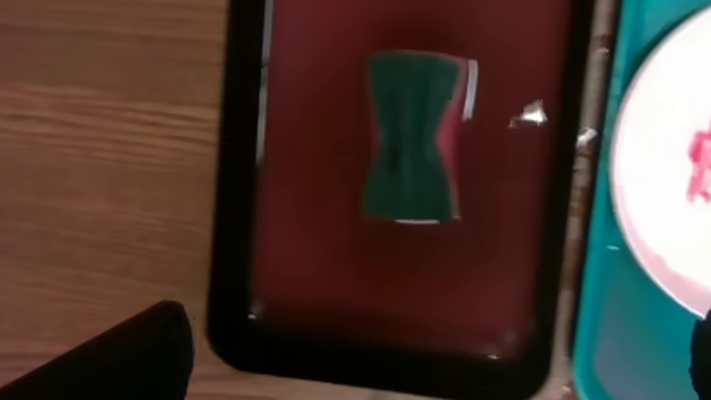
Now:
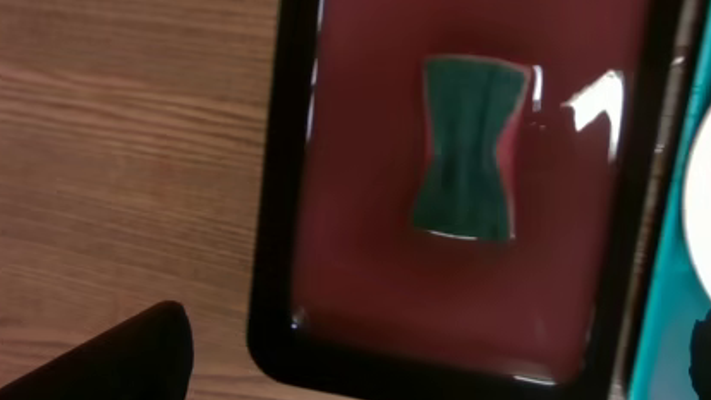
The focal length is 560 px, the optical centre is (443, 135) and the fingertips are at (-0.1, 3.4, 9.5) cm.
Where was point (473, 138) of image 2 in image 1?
[415, 126]
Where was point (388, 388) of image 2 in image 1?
[350, 372]
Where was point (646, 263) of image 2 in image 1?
[582, 238]
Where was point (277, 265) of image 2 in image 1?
[234, 259]
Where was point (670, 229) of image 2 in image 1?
[601, 203]
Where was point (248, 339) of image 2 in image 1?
[208, 335]
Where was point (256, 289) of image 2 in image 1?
[214, 285]
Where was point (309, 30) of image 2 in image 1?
[257, 33]
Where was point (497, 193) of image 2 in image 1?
[440, 177]
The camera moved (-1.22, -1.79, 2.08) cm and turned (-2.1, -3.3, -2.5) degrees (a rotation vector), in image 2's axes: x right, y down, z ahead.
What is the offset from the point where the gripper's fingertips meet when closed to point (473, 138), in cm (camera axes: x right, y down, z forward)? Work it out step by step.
Same point in image 1: (415, 126)
Lens distortion: small
With the camera's turn undone = (415, 126) rotated by (2.1, 3.3, 2.5) degrees = (448, 105)
Parallax in y = 105 - 138 = -33 px
Pixels from centre = 105 - 135 = -30 px
Depth = (focal length * move down - pixels from centre * move ahead) / parallax = (560 * (-1.79) - (-30) * 2.08) / (-33) = (-1002.4 - (-62.4)) / (-33) = -940 / (-33) = 28.5 cm
Right of the camera = (x - centre x) * depth / focal length = (473 - 443) * 28.5 / 560 = 1.5 cm
Down from the camera = (y - centre y) * depth / focal length = (138 - 135) * 28.5 / 560 = 0.2 cm
Offset = (right, down, depth) - fingertips = (1.5, 0.2, 28.5) - (-0.1, 3.4, 9.5) = (1.6, -3.2, 19.0) cm
Is that point where the fingertips would close? no
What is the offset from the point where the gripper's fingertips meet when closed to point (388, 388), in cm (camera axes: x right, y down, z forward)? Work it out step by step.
Same point in image 1: (350, 372)
Lens distortion: small
With the camera's turn undone = (350, 372) rotated by (2.1, 3.3, 2.5) degrees = (374, 343)
Parallax in y = 343 - 388 = -45 px
Pixels from centre = 343 - 135 = 208 px
Depth = (focal length * move down - pixels from centre * move ahead) / parallax = (560 * (-1.79) - 208 * 2.08) / (-45) = (-1002.4 - 432.64) / (-45) = -1435.04 / (-45) = 31.9 cm
Right of the camera = (x - centre x) * depth / focal length = (388 - 443) * 31.9 / 560 = -3.1 cm
Down from the camera = (y - centre y) * depth / focal length = (388 - 135) * 31.9 / 560 = 14.4 cm
Offset = (right, down, depth) - fingertips = (-3.1, 14.4, 31.9) - (-0.1, 3.4, 9.5) = (-3.0, 11.0, 22.4) cm
Is that point where the fingertips would close? no
